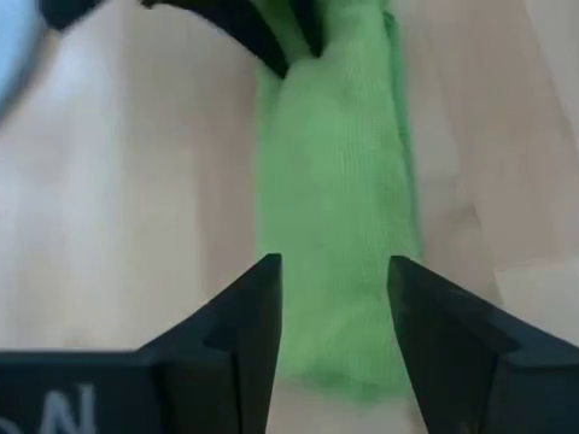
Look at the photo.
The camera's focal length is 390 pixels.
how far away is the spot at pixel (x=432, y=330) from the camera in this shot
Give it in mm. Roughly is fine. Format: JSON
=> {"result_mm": 78}
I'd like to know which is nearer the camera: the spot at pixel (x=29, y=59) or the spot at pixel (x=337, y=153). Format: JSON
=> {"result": "spot at pixel (x=337, y=153)"}
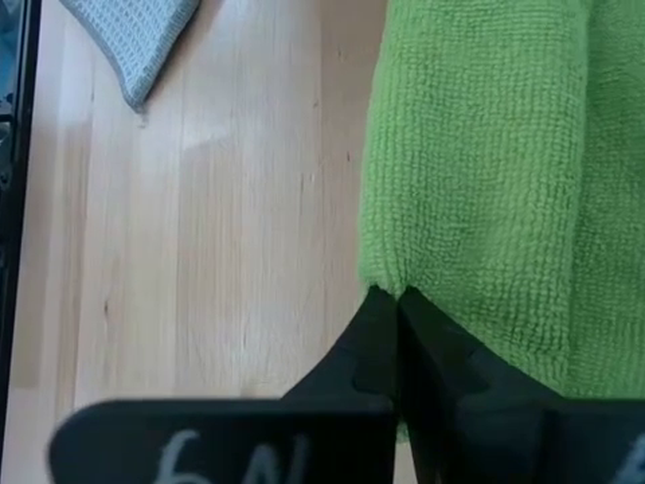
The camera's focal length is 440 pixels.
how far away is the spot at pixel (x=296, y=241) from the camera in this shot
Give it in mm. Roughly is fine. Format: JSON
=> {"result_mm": 187}
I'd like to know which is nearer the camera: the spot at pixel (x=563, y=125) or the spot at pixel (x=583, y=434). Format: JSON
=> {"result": "spot at pixel (x=583, y=434)"}
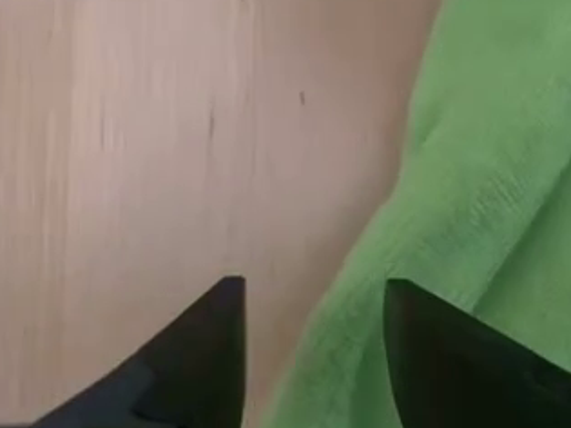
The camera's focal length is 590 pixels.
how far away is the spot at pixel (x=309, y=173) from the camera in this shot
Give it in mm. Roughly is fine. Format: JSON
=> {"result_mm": 152}
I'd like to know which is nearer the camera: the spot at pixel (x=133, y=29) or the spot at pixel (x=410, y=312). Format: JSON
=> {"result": "spot at pixel (x=410, y=312)"}
